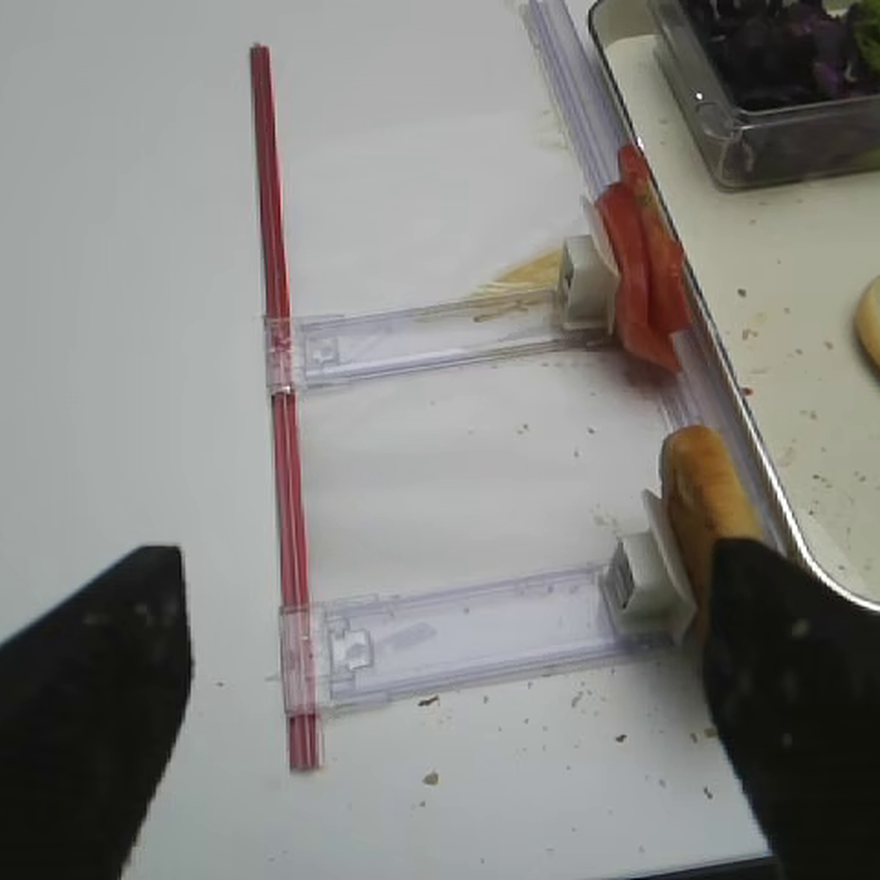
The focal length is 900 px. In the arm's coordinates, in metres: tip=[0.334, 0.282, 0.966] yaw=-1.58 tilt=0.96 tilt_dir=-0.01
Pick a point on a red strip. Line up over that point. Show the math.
Red strip: pixel (286, 457)
Going straight down, the gripper lands at: (443, 835)
Error right in the picture ≈ -0.062 m
Error up in the picture ≈ 0.140 m
Picture right, in the arm's axes = (cos(yaw), sin(yaw)) = (cos(-1.58), sin(-1.58)) = (-0.009, -1.000)
Picture up, in the arm's axes = (-sin(yaw), cos(yaw)) = (1.000, -0.009)
Move = error right × picture right + error up × picture up = -0.062 × (-0.009, -1.000) + 0.140 × (1.000, -0.009) = (0.141, 0.061) m
New position = tip + move = (0.334, 0.282) + (0.141, 0.061) = (0.475, 0.343) m
Distance to move = √(0.141² + 0.061²) = 0.154 m
Lined up before moving (within 0.02 m)? 0.154 ≥ 0.02, so no
